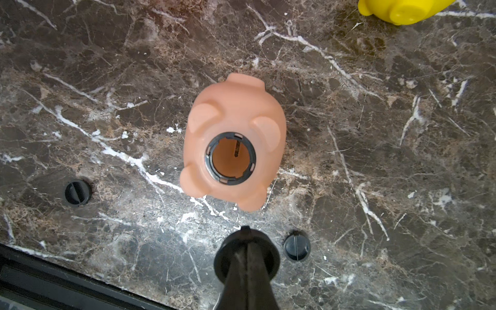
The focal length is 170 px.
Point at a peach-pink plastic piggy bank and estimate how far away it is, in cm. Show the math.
Pixel: (235, 139)
Edges: (218, 198), (251, 76)
Apparent size = sqrt((251 - 218)^2 + (198 - 76)^2) = 126 px
Real size ≈ 10.8 cm
Distance from the camera = focal length * real size / apparent size = 170 * 10.8 / 126 = 14.6 cm
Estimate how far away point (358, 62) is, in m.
0.25
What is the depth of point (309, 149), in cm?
24.5
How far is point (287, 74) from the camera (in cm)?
24.5
